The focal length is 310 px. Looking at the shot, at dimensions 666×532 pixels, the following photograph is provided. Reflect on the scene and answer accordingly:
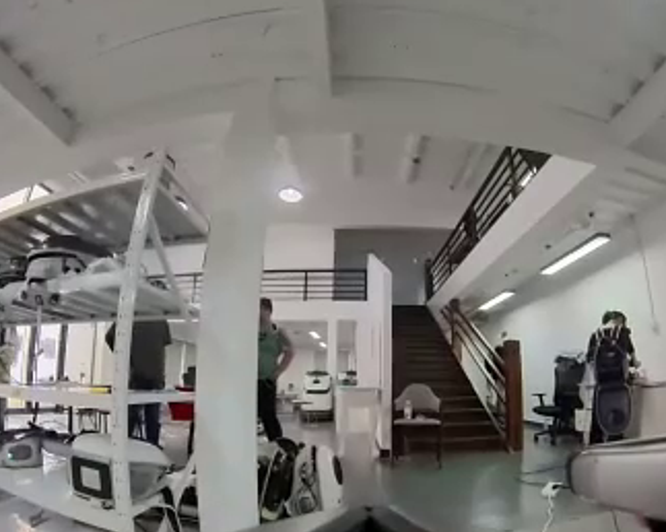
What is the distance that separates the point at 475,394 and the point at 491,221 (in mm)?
2256

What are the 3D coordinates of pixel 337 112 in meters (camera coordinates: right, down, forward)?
(0.014, -0.854, 1.738)

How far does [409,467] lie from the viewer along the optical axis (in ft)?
7.23

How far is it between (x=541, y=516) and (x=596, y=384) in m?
1.44

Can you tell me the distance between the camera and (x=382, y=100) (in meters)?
1.73

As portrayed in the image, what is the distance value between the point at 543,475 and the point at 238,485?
2.24 metres

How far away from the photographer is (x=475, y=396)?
3448mm

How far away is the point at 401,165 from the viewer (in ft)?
21.81

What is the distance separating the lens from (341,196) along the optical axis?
281.90 inches

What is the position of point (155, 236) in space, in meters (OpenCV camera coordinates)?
(-0.649, -0.134, 1.109)

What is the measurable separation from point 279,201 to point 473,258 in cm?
450.7

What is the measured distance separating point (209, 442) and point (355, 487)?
1208 mm

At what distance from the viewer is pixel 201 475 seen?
1045mm

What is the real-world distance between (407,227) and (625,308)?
4.91 metres

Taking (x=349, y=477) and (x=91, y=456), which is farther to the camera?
(x=349, y=477)

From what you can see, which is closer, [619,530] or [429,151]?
[619,530]

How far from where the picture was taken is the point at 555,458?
207.5 centimetres

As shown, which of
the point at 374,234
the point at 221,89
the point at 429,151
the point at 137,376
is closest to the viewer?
the point at 221,89

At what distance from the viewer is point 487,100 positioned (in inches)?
67.59

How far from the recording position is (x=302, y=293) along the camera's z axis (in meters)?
6.54

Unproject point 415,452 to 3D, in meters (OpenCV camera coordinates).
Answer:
(0.838, 1.861, 2.680)

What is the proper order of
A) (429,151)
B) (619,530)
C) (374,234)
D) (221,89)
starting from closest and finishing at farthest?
1. (619,530)
2. (221,89)
3. (429,151)
4. (374,234)
